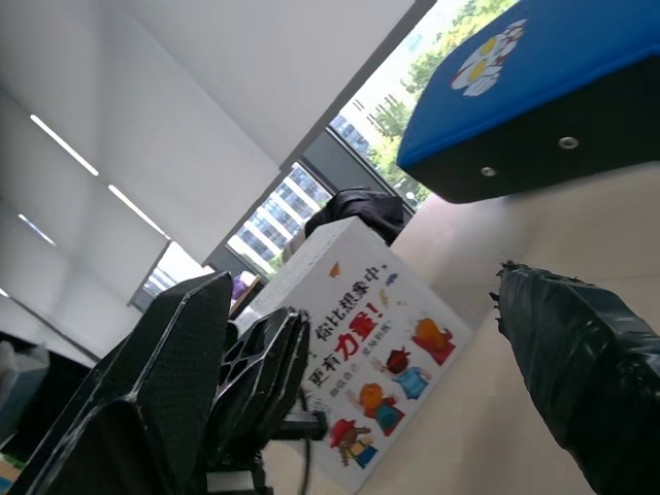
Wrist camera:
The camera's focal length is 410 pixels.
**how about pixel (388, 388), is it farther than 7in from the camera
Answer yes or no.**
Yes

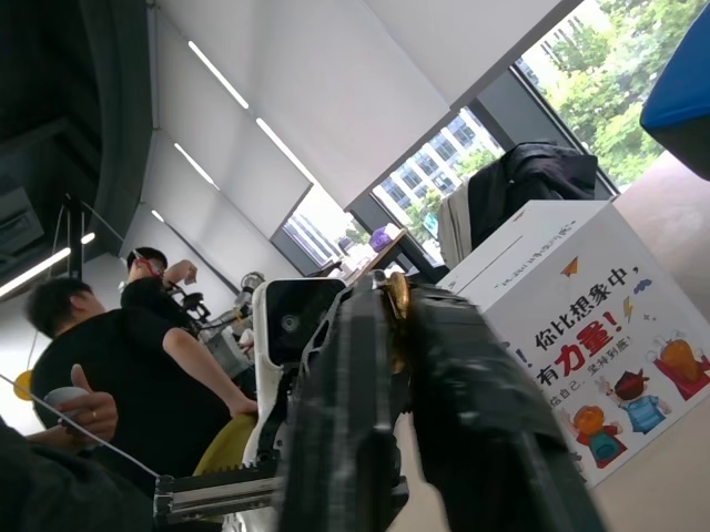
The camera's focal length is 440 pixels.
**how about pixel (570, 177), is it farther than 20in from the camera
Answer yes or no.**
Yes

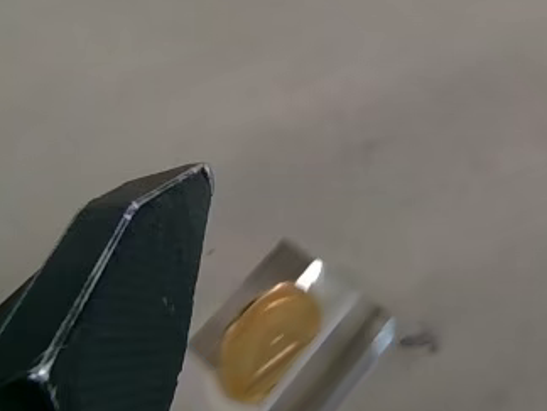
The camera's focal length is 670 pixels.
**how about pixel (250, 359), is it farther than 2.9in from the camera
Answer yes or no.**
Yes

